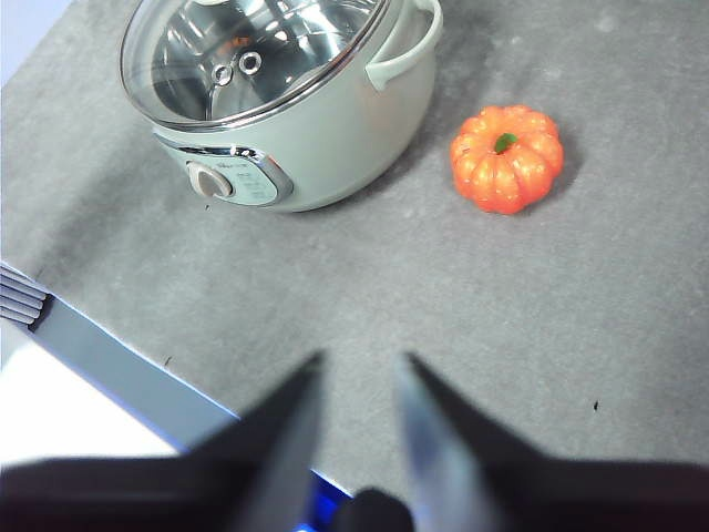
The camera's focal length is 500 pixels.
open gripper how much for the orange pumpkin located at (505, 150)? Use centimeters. Approx. 8.0 cm.
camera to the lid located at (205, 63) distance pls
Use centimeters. Approx. 48.1 cm.
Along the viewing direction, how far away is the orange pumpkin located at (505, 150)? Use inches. Approx. 14.2 in.
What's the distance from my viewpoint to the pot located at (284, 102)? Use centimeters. Approx. 33.2 cm.
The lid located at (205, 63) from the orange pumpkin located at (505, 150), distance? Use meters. Approx. 0.302 m.
